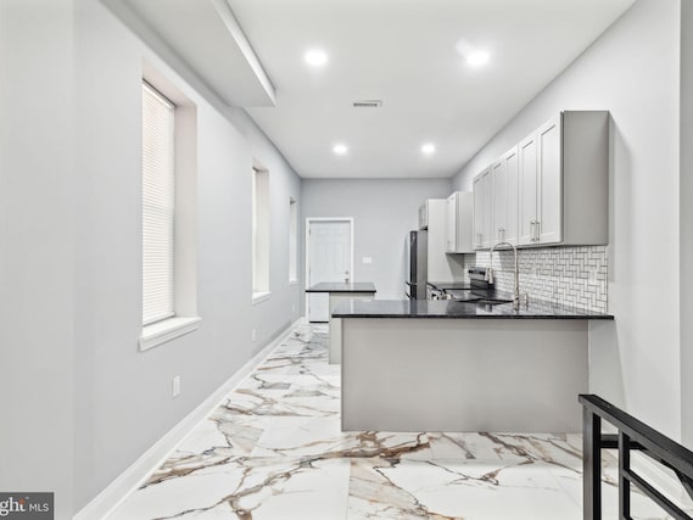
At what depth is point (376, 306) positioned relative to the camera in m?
3.10

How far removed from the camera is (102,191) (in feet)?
6.73

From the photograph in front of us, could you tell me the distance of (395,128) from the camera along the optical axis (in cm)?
491

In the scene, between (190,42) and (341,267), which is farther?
(341,267)

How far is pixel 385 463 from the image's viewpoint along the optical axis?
2.50 metres

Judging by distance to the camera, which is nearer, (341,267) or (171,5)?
(171,5)

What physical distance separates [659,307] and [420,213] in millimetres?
5236

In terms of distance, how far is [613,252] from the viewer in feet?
8.64

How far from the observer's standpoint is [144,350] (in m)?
2.41

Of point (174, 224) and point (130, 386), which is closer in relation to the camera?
point (130, 386)

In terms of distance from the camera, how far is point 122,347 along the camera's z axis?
2.20m

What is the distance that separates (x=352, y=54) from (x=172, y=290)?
2.12m

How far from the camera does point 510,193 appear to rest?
3658 millimetres

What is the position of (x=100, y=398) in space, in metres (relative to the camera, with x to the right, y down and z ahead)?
(-1.12, 0.63, 2.01)

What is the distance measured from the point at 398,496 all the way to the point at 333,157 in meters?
5.02

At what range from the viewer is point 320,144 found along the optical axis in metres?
5.63

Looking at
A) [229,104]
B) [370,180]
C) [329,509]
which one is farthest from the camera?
[370,180]

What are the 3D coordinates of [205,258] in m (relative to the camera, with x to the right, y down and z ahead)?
(-1.06, -0.01, 3.30)

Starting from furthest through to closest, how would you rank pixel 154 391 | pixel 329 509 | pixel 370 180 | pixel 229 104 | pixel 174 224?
pixel 370 180
pixel 229 104
pixel 174 224
pixel 154 391
pixel 329 509

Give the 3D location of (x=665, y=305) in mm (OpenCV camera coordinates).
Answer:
(1609, 227, 2144)

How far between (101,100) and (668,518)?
3.25m

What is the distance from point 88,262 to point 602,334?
9.54ft

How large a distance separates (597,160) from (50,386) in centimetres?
311
